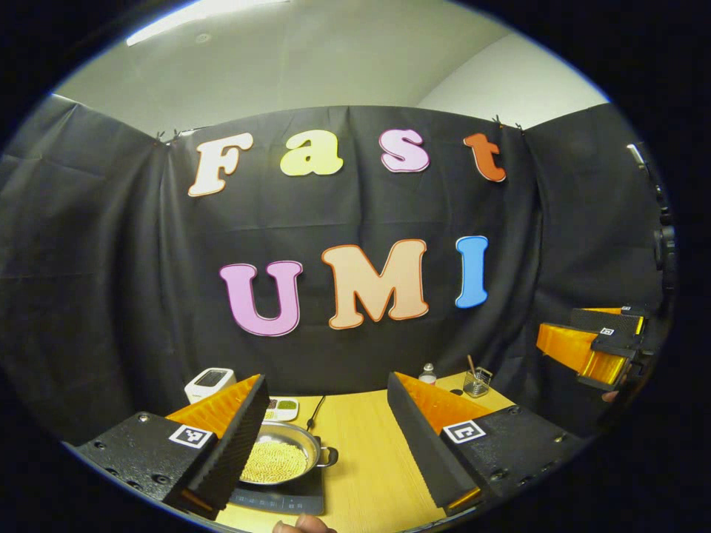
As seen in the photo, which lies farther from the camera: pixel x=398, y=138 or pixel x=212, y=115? pixel x=212, y=115
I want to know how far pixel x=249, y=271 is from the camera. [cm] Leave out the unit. 74.5
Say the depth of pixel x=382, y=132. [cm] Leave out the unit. 78.3
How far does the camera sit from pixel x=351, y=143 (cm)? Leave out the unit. 77.7
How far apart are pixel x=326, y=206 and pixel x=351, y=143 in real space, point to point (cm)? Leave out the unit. 30.6
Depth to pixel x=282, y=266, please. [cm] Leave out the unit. 75.3
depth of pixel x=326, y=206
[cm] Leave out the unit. 76.9
